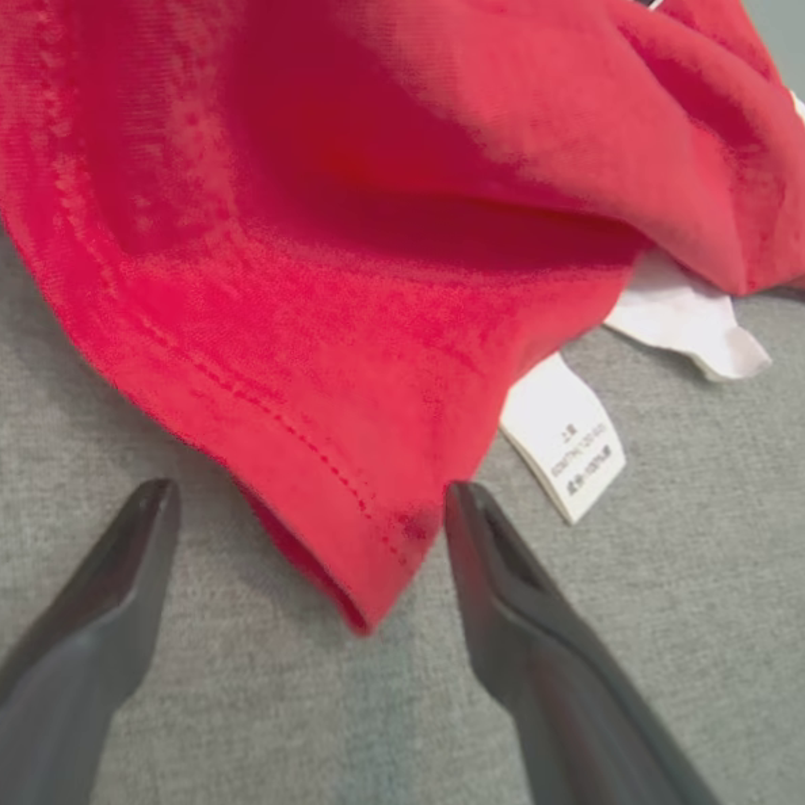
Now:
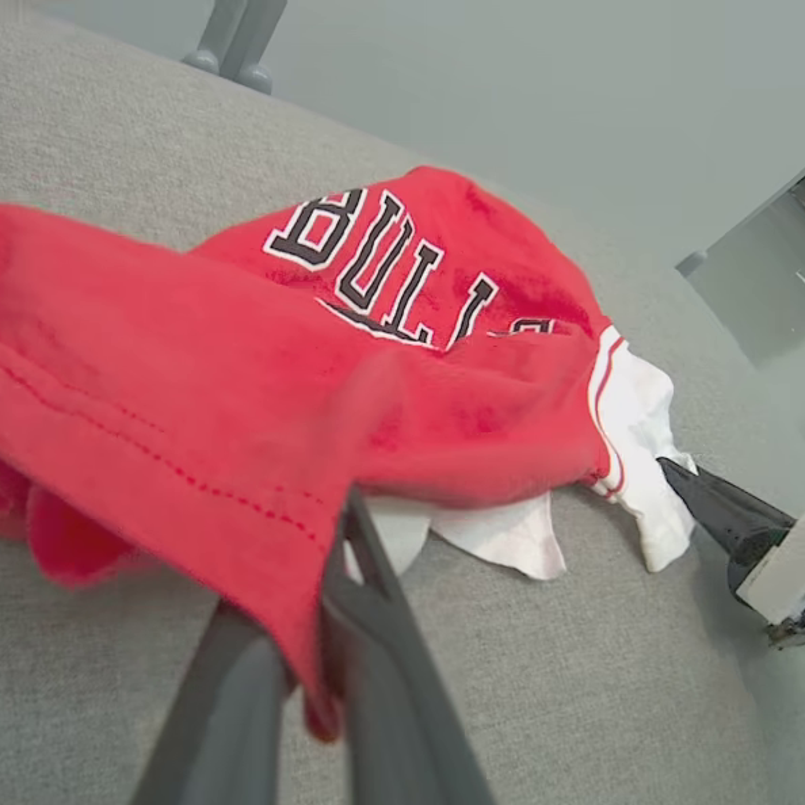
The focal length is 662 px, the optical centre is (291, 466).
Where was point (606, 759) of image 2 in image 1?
out of view
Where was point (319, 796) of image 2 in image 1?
[380, 667]
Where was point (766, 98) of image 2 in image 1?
out of view
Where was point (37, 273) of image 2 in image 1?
out of view
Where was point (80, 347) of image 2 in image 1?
out of view
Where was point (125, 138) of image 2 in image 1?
out of view
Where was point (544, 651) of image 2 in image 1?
[729, 486]
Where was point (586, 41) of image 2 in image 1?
out of view
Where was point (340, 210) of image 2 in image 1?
out of view
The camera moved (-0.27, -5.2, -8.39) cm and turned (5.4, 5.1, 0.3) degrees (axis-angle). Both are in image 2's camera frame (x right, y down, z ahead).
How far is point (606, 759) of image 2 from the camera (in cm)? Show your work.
Match in image 1: out of view, so can't triangulate
Depth: about 25.5 cm
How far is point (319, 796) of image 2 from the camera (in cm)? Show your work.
Match in image 1: (380, 667)
Lens distortion: small
Corrected for the turn = (380, 667) rotated by (-5.4, -5.1, -0.3) degrees = (324, 735)
Disparity in y = 735 - 796 = -61 px
Pixels from centre = 735 - 466 = 269 px
Depth = (focal length * move down - pixels from centre * move ahead) / disparity = (662 * (-5.2) - 269 * (-8.39)) / (-61) = (-3442.4 - (-2256.91)) / (-61) = -1185.49 / (-61) = 19.4 cm
